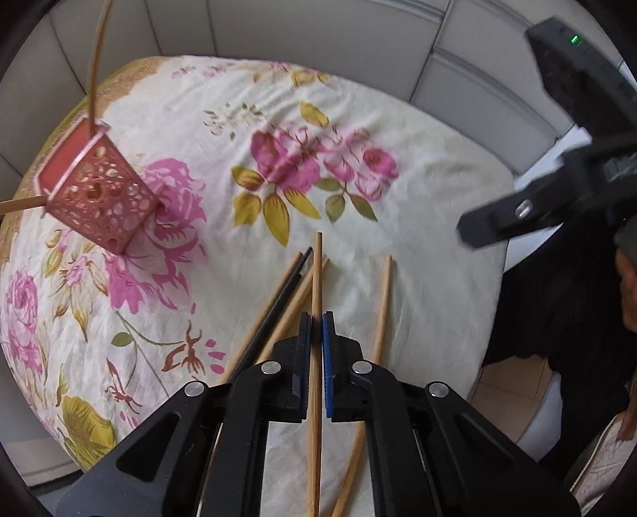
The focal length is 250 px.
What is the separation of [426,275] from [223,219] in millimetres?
170

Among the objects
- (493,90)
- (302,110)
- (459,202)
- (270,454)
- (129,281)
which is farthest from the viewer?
(493,90)

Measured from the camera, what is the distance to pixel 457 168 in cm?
21.8

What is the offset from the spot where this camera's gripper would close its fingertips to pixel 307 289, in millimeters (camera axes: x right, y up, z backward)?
(-7, 14, -42)

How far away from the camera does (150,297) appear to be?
16.5cm

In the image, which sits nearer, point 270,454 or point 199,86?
point 270,454

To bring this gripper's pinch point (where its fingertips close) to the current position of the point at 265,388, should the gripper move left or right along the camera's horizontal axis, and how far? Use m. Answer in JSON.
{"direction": "left", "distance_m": 0.017}

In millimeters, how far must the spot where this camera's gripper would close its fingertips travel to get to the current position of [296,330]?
41

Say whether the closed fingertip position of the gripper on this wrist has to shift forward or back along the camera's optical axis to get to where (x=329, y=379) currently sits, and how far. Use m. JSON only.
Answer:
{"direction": "back", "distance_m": 0.052}

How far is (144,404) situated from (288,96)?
0.34m

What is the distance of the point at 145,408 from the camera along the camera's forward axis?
13.3cm

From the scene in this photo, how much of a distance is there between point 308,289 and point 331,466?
0.451 feet

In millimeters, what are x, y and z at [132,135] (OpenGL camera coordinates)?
(-241, 162, -219)

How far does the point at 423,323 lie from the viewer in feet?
0.56

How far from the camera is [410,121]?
9.29 inches

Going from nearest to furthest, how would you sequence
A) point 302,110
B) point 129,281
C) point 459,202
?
point 129,281
point 459,202
point 302,110

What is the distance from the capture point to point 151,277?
0.558ft

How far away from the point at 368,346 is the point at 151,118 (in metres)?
0.36

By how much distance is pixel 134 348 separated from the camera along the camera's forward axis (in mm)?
150

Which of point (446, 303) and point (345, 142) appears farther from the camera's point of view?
point (345, 142)

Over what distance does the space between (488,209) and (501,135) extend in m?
0.70

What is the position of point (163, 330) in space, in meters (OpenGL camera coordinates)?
(-0.120, -0.054, -0.158)

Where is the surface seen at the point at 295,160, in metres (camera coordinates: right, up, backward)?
(-0.021, 0.090, -0.208)

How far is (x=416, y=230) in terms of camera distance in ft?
0.64

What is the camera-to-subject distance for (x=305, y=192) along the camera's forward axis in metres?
0.20

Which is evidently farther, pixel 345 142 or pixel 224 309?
pixel 345 142

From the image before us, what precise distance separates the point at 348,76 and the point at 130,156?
2.165ft
